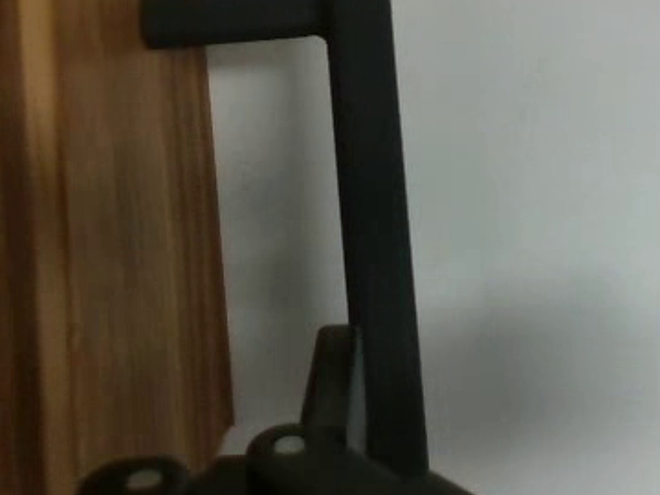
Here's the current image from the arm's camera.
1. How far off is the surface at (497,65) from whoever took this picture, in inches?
11.7 in
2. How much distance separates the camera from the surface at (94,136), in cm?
21.2 cm
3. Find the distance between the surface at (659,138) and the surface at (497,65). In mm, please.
48 mm
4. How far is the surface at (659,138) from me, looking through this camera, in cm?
29.0 cm
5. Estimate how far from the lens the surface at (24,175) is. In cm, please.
18.9 cm
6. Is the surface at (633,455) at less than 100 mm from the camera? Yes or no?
No
